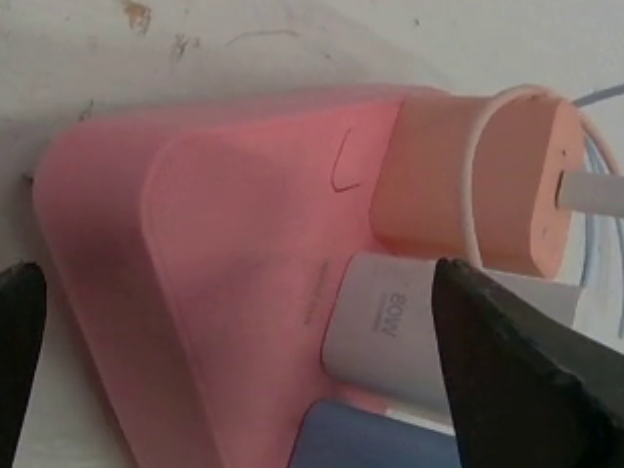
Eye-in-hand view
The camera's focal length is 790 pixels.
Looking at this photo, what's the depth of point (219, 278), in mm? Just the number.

157

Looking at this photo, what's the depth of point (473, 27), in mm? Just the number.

295

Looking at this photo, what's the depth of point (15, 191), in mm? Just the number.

170

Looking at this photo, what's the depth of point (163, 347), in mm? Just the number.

155

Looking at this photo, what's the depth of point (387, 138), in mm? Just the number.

197

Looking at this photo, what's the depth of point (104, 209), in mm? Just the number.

142

